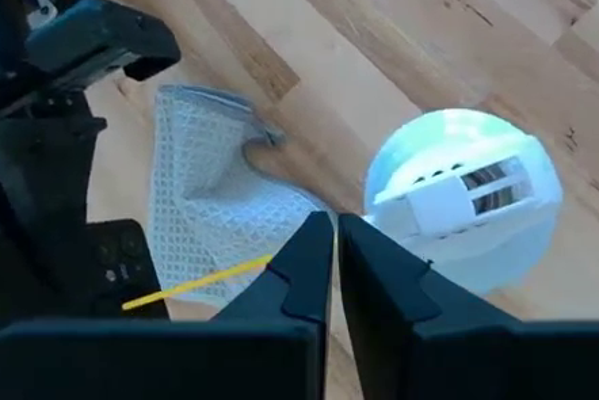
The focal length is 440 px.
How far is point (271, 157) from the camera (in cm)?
35.3
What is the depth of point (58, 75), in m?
0.17
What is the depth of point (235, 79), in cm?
37.0
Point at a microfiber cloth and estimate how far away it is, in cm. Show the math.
Location: (216, 202)
Endpoints: (190, 85), (247, 258)
Span in pixels = sqrt((247 - 190)^2 + (258 - 85)^2) = 182 px
Actual span ≈ 12.5 cm
Distance = focal length * actual span / span in pixels = 440 * 12.5 / 182 = 30.2 cm
